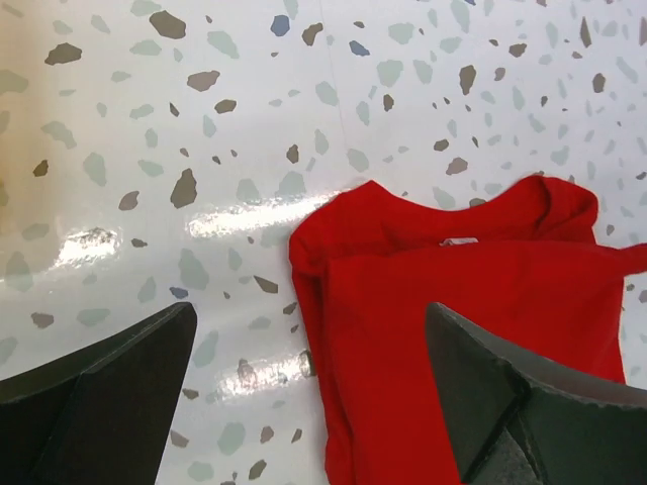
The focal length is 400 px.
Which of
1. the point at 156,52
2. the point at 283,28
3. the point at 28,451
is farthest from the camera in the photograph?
the point at 283,28

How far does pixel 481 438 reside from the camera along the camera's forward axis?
0.313 ft

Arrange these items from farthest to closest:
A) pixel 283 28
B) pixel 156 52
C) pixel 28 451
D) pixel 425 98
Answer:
pixel 425 98 → pixel 283 28 → pixel 156 52 → pixel 28 451

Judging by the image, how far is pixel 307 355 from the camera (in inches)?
10.38

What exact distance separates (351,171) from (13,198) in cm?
20.0

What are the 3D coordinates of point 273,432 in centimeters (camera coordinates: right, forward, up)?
(-3.7, 25.6, -12.2)

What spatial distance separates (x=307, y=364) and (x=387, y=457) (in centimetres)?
7.7

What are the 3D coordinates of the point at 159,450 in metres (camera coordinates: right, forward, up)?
(-0.051, 0.116, -0.061)

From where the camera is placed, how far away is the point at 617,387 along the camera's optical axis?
7.2 cm

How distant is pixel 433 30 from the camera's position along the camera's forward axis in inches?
11.69

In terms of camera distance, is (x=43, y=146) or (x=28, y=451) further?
(x=43, y=146)

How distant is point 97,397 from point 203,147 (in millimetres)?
189

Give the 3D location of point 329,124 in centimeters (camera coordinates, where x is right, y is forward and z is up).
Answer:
(-0.1, 27.1, 8.3)

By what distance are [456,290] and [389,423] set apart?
0.096 metres

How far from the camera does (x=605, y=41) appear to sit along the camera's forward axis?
0.351 metres

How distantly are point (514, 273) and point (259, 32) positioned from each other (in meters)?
0.228

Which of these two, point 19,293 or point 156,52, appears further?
point 156,52

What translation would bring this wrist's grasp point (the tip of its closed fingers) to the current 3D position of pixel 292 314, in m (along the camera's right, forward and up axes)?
(-0.017, 0.113, -0.021)

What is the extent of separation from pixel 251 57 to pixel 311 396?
0.748 feet

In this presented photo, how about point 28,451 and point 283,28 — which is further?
point 283,28

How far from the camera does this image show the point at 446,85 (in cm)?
30.0

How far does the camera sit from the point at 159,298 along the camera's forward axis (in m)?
0.236

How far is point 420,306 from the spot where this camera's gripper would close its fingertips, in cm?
11.2

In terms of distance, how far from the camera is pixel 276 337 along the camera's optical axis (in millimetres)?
258

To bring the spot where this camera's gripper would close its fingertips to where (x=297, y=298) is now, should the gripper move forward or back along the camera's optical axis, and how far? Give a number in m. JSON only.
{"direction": "forward", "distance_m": 0.114}

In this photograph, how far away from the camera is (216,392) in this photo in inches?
9.66

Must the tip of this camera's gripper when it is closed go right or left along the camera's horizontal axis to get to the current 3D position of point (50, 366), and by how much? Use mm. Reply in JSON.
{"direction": "left", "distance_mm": 54}
